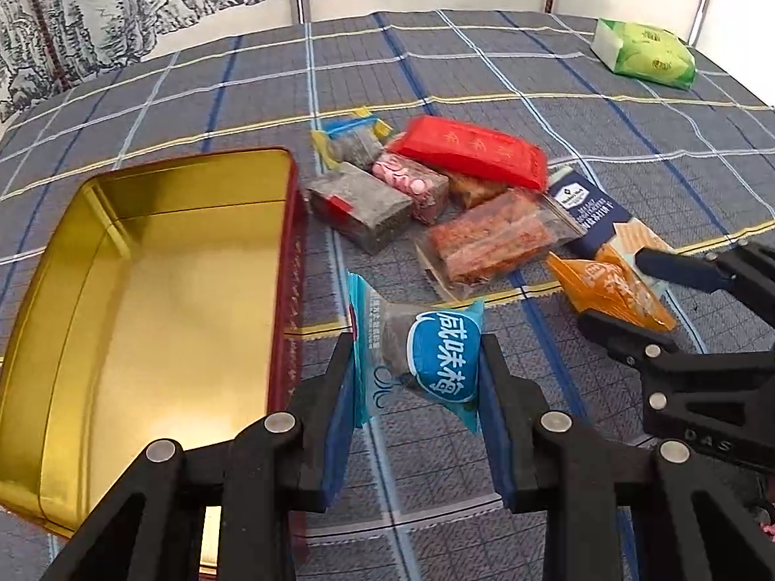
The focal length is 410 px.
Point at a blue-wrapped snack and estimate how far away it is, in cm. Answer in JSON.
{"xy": [420, 349], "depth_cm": 10.7}
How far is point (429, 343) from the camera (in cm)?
10.8
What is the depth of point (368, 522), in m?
0.15
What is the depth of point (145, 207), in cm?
25.5
